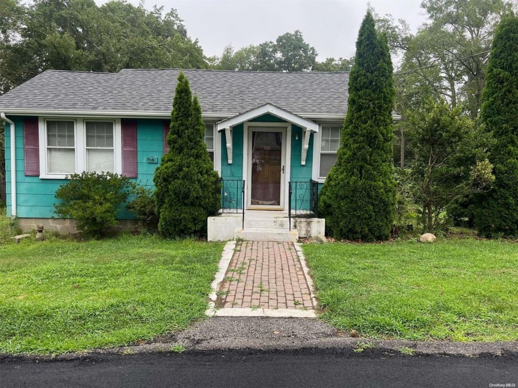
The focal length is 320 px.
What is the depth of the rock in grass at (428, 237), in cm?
687.1
